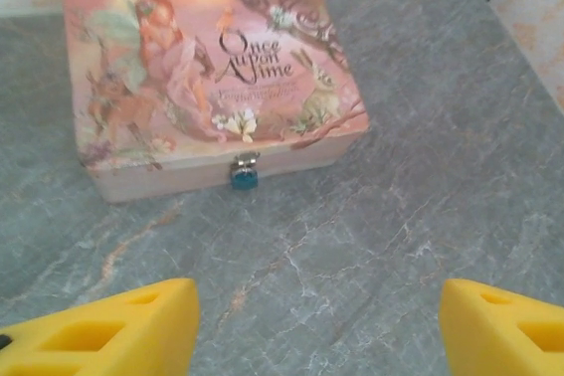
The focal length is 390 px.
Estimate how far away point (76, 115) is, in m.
0.286
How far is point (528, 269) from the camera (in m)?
0.464
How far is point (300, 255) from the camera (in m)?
0.385
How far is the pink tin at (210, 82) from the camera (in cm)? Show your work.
Physical size ≈ 24.0 cm
Endpoints: (73, 95), (348, 69)
Size in pixels = √((348 − 73)² + (95 − 69)²) = 276 px
Distance from the camera = focal length × physical size ÷ size in pixels = 390 × 24.0 ÷ 276 = 33.9 cm
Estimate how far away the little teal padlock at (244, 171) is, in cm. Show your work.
Physical size ≈ 2.3 cm
Endpoints: (231, 171), (257, 171)
Size in pixels = 257 − 231 = 26 px
Distance from the camera = focal length × physical size ÷ size in pixels = 390 × 2.3 ÷ 26 = 34.5 cm
